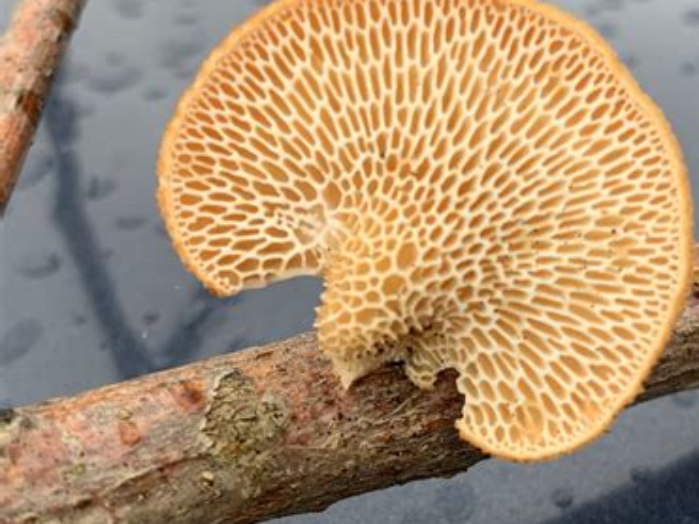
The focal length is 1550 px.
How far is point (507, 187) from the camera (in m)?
0.135
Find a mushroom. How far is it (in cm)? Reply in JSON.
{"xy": [441, 195], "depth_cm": 13.4}
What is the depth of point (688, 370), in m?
0.162
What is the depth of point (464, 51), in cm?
13.5
